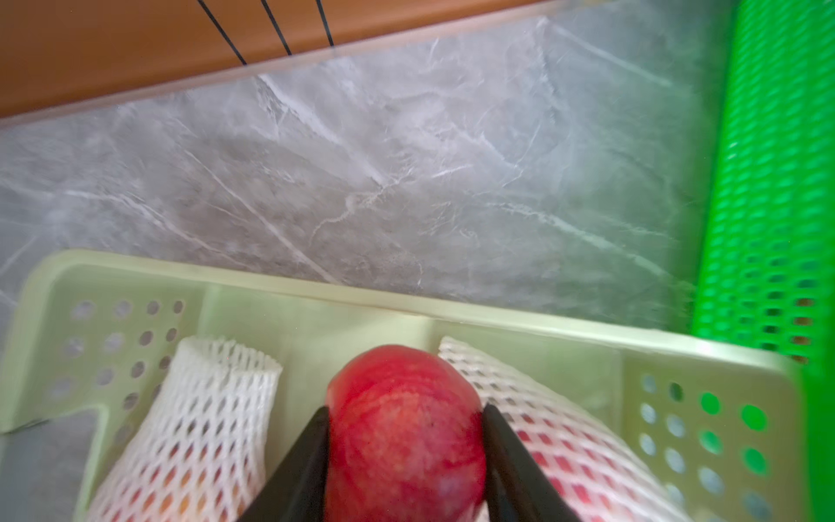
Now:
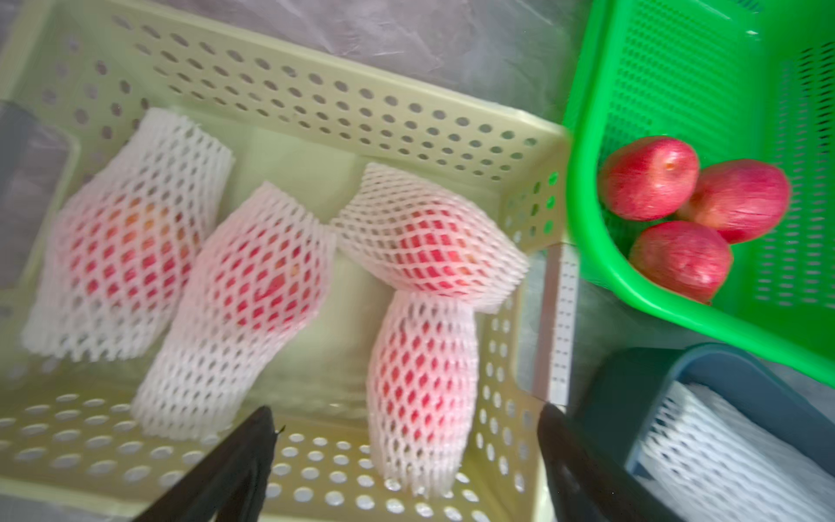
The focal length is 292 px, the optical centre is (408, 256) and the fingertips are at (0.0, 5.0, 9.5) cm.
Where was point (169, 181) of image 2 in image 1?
[206, 454]
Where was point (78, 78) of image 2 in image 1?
[95, 338]
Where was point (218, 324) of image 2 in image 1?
out of view
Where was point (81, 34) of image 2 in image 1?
[91, 292]
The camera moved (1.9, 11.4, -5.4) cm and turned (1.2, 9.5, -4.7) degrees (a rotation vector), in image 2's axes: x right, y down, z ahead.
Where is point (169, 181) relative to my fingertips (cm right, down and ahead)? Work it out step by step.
Same point in image 1: (206, 454)
Lens distortion: small
With the camera's turn undone = (206, 454) rotated by (-1.2, -9.5, 4.7) degrees = (100, 472)
Disparity in y = 472 - 181 = 291 px
Pixels from centre = 472 - 256 = 216 px
Depth = (focal length · move down - pixels from centre · move ahead) / disparity = (292 · 11.4 - 216 · (-5.4)) / 291 = (3328.8 - (-1166.4)) / 291 = 4495.2 / 291 = 15.4 cm
Right of the camera ≈ -12.5 cm
Down from the camera ≈ -3.8 cm
From the fingertips = (right, down, depth) - fingertips = (-12.5, -3.8, 15.4) - (0.0, 5.0, 9.5) = (-12.5, -8.8, 5.9) cm
Would the fingertips close on that exact spot? no
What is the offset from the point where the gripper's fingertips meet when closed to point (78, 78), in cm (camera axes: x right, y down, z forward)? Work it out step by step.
Same point in image 1: (95, 338)
Lens distortion: small
With the camera's turn undone = (95, 338) rotated by (-1.2, -9.5, 4.7) degrees = (-44, 330)
Disparity in y = 330 - 78 = 252 px
Pixels from centre = 330 - 256 = 74 px
Depth = (focal length · move down - pixels from centre · move ahead) / disparity = (292 · 11.4 - 74 · (-5.4)) / 252 = (3328.8 - (-399.6)) / 252 = 3728.4 / 252 = 14.8 cm
Right of the camera ≈ -16.8 cm
Down from the camera ≈ -8.5 cm
From the fingertips = (right, down, depth) - fingertips = (-16.8, -8.5, 14.8) - (0.0, 5.0, 9.5) = (-16.8, -13.5, 5.3) cm
Would the fingertips close on that exact spot? no
